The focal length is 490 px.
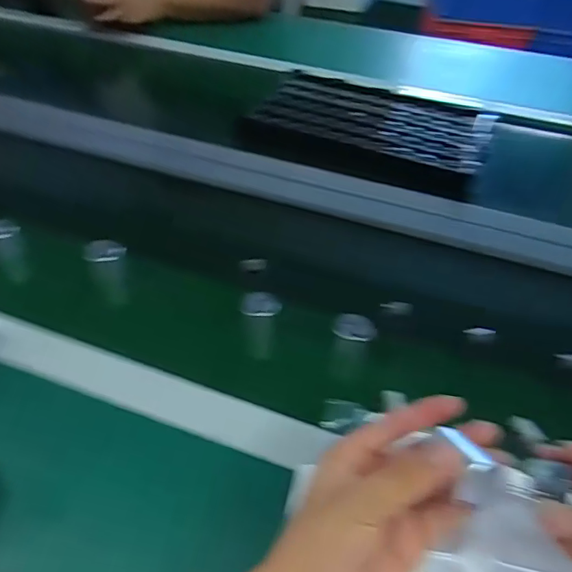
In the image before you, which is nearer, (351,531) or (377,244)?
(351,531)

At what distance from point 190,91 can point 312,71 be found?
678 millimetres

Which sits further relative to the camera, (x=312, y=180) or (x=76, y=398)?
(x=312, y=180)

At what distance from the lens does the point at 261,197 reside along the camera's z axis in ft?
2.216

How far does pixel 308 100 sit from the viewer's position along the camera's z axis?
0.805 metres

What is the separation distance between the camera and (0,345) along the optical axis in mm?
434

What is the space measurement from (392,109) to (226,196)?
327 millimetres

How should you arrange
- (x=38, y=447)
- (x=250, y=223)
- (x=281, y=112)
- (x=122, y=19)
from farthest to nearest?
(x=122, y=19) > (x=281, y=112) > (x=250, y=223) > (x=38, y=447)

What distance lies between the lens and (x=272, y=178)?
68.9cm

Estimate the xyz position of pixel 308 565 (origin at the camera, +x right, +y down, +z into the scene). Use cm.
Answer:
(1.2, 14.9, 26.2)

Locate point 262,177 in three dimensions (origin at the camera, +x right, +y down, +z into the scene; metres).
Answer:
(-0.033, -0.152, 0.690)

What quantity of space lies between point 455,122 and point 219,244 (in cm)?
42.7

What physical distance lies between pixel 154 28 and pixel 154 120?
38.9cm

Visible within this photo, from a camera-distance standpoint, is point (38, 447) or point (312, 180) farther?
point (312, 180)

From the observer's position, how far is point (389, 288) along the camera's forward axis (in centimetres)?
73.9

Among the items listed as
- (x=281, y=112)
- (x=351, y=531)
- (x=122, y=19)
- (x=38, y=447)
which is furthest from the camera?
(x=122, y=19)

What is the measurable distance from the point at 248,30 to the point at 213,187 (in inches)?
29.12

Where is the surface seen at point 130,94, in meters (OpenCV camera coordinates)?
(-0.439, -0.539, 1.383)

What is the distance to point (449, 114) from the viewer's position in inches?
31.56

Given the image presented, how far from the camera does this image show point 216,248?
659mm

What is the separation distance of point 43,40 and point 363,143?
1038 millimetres

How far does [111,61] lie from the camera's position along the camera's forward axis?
4.266ft

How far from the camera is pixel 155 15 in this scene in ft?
3.375
